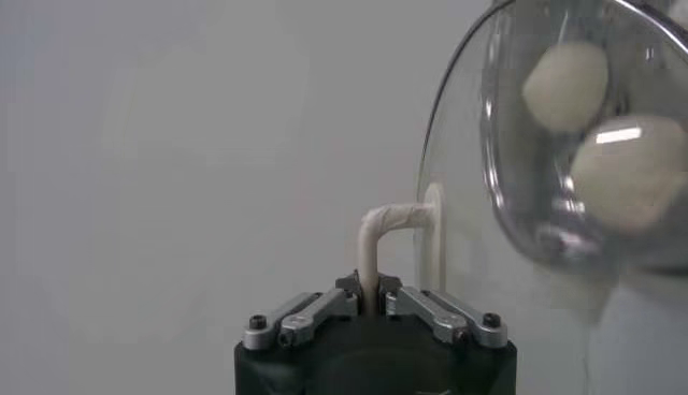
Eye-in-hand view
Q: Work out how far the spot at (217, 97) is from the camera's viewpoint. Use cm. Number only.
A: 50.9
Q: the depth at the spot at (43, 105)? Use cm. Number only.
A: 50.2
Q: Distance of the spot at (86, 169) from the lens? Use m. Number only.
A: 0.507
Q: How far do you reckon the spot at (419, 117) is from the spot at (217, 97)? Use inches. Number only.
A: 11.7
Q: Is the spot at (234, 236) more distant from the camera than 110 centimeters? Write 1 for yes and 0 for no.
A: 0
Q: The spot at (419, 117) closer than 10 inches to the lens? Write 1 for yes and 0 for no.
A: 0
